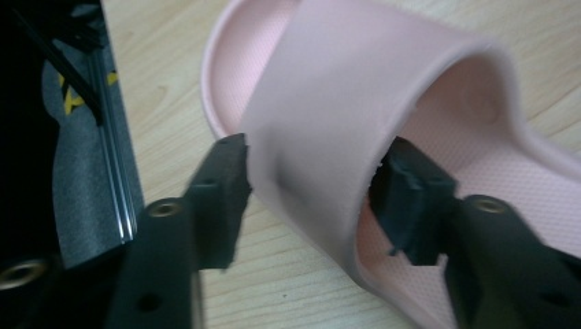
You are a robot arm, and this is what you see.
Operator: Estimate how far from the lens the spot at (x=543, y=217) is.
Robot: 11.1 centimetres
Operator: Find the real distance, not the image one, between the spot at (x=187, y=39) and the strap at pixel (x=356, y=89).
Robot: 17.2 centimetres
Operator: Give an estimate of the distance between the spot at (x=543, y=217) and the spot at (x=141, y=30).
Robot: 27.5 centimetres
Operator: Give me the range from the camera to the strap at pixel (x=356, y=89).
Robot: 8.8 centimetres
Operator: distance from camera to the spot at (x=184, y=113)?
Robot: 20.7 centimetres
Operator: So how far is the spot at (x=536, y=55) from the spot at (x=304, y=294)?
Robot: 16.3 centimetres
